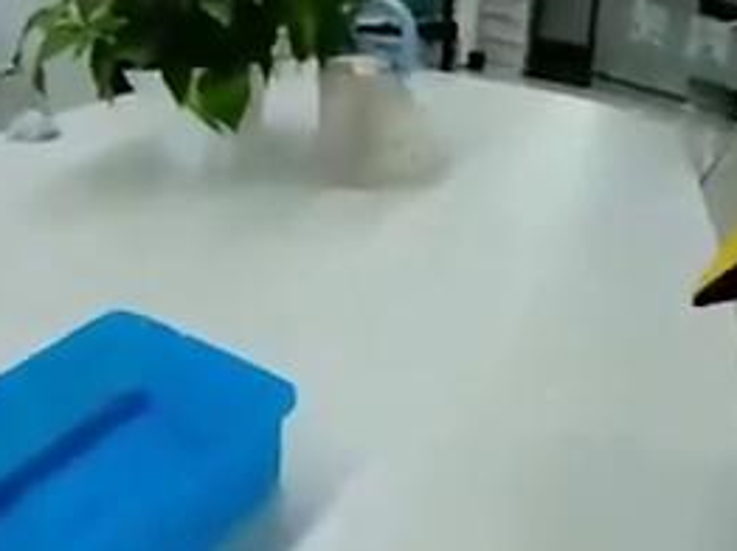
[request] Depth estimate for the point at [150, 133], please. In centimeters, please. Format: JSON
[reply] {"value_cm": 84.9}
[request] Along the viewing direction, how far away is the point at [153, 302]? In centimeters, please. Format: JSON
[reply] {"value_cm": 40.4}
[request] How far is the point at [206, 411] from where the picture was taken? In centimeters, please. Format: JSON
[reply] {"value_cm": 27.6}
